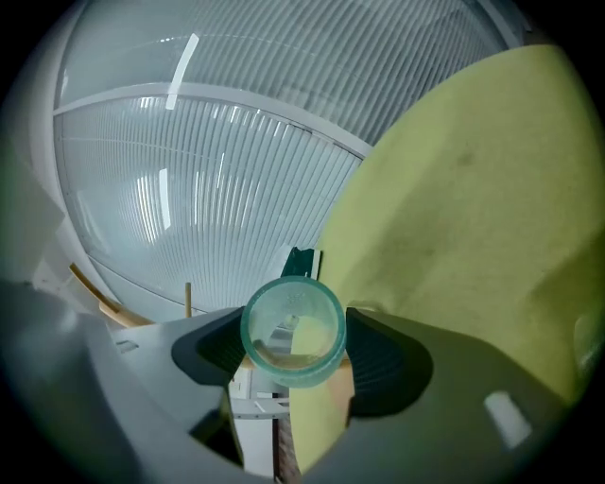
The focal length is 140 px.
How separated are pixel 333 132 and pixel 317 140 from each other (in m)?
0.053

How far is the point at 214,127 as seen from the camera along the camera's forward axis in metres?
0.276

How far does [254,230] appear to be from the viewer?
0.471 metres

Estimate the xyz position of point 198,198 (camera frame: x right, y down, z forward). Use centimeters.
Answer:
(-33.3, -13.5, 38.6)

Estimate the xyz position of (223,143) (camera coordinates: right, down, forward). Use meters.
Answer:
(-0.208, -0.256, 0.305)

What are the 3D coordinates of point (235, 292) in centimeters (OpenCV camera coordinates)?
(-34.4, 27.0, 67.2)

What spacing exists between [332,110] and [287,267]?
0.412 metres

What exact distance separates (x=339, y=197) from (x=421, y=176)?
271mm

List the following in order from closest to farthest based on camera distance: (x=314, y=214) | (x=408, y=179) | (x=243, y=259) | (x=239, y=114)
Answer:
(x=408, y=179) < (x=239, y=114) < (x=314, y=214) < (x=243, y=259)

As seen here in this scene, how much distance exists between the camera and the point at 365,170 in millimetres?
298

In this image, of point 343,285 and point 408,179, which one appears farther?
point 343,285

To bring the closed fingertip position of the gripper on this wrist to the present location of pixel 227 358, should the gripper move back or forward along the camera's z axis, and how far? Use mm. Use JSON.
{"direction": "back", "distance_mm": 49}

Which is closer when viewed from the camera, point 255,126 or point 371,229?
point 371,229

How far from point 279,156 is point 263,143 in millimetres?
54

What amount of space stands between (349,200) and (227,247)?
17.79 inches

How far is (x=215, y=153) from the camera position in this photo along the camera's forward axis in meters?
0.318

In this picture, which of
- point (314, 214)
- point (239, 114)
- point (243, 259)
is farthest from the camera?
point (243, 259)

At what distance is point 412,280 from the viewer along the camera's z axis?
0.444 feet

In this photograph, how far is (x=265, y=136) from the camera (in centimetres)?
30.9

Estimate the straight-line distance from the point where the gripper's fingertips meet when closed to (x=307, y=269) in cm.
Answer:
25.5

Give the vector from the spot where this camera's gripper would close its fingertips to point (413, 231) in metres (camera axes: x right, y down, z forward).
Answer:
(0.146, -0.064, 0.046)

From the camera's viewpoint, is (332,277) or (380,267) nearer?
(380,267)

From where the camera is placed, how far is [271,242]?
19.89 inches

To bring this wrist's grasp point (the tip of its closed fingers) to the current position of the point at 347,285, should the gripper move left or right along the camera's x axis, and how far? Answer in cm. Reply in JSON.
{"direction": "right", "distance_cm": 8.8}

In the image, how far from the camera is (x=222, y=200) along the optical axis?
0.401m

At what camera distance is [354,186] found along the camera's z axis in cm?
33.0

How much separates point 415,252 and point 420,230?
1.12 inches
